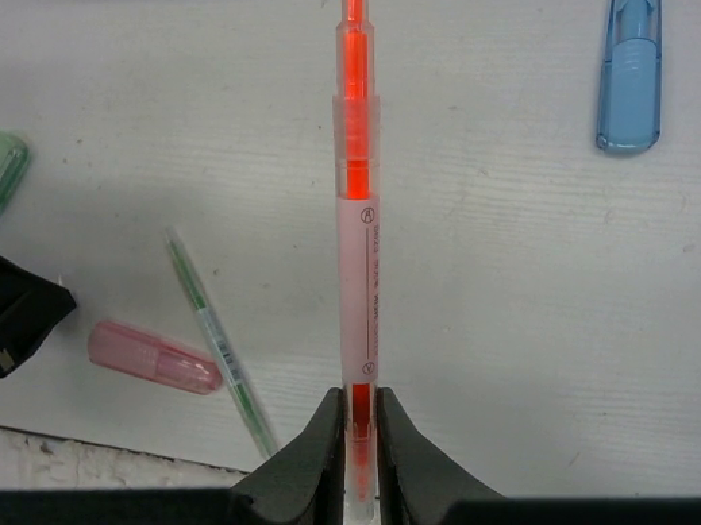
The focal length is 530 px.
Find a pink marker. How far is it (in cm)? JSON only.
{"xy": [156, 355], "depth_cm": 30.9}
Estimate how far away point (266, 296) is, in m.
0.30
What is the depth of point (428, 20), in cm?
27.3
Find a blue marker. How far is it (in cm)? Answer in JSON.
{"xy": [630, 70], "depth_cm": 24.2}
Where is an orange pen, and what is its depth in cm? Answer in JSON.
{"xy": [357, 199], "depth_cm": 11.5}
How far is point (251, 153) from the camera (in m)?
0.30
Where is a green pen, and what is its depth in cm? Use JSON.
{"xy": [223, 347], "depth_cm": 30.6}
